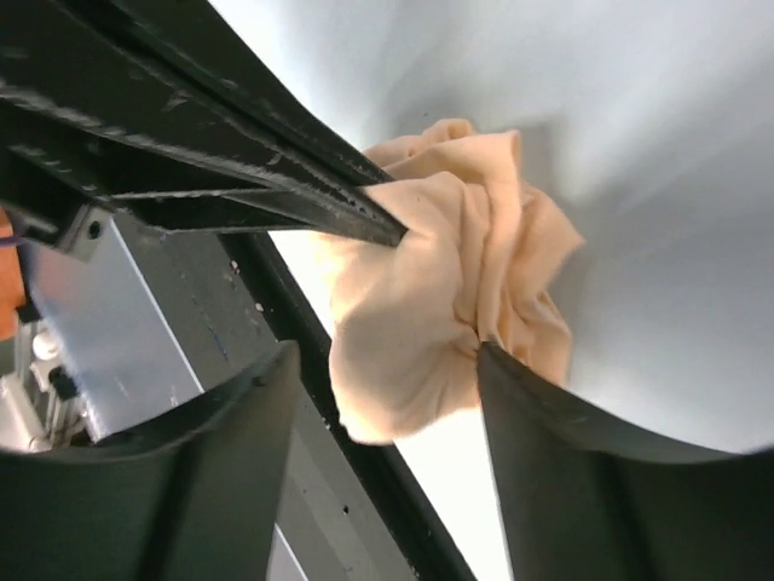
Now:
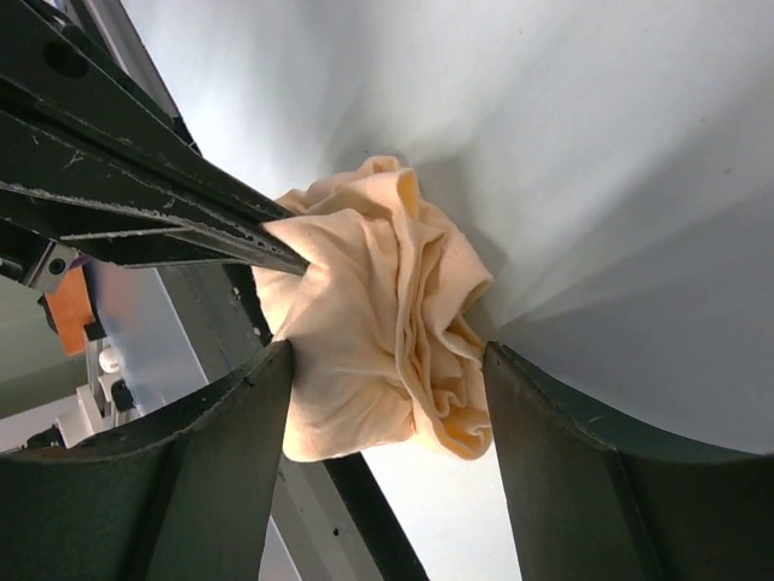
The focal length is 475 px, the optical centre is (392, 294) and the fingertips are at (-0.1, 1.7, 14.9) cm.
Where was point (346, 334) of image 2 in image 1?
[437, 303]
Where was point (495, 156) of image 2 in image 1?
[589, 123]
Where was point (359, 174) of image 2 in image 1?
[433, 138]
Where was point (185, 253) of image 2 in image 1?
[249, 218]
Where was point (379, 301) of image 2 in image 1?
[468, 268]
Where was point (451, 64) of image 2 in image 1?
[544, 26]
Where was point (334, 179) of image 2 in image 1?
[403, 142]
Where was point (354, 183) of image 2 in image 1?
[440, 146]
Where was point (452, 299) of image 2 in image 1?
[543, 265]
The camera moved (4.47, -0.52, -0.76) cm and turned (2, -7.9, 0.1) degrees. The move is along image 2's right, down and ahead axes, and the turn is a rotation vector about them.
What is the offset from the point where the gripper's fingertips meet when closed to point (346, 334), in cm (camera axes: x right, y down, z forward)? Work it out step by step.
Match in image 1: (437, 303)
Lens distortion: small
With the camera's turn undone = (437, 303) rotated by (-2, 7.9, -0.1) degrees = (505, 320)
Shift in x = 505 - 346 = 159 px
Pixels from centre = 505 - 392 = 113 px
Depth = (focal length * move right - pixels from centre * move ahead) / shift = (475 * 4.47 - 113 * (-0.76)) / 159 = (2123.25 - (-85.88)) / 159 = 2209.13 / 159 = 13.9 cm
Right of the camera = (x - centre x) * depth / focal length = (346 - 392) * 13.9 / 475 = -1.3 cm
Down from the camera = (y - centre y) * depth / focal length = (334 - 294) * 13.9 / 475 = 1.2 cm
Offset = (right, down, depth) - fingertips = (-1.3, 1.2, 13.9) - (-0.1, 1.7, 14.9) = (-1.2, -0.5, -1.0) cm
Between the fingers? maybe
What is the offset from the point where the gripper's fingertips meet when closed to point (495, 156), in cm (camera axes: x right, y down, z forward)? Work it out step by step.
Match in image 1: (589, 123)
Lens distortion: small
With the camera's turn undone = (589, 123) rotated by (-2, 7.9, -0.1) degrees = (668, 130)
Shift in x = 668 - 495 = 173 px
Pixels from centre = 668 - 392 = 276 px
Depth = (focal length * move right - pixels from centre * move ahead) / shift = (475 * 4.47 - 276 * (-0.76)) / 173 = (2123.25 - (-209.76)) / 173 = 2333.01 / 173 = 13.5 cm
Right of the camera = (x - centre x) * depth / focal length = (495 - 392) * 13.5 / 475 = 2.9 cm
Down from the camera = (y - centre y) * depth / focal length = (156 - 294) * 13.5 / 475 = -3.9 cm
Offset = (right, down, depth) - fingertips = (2.9, -3.9, 13.5) - (-0.1, 1.7, 14.9) = (3.0, -5.6, -1.4) cm
Between the fingers? no
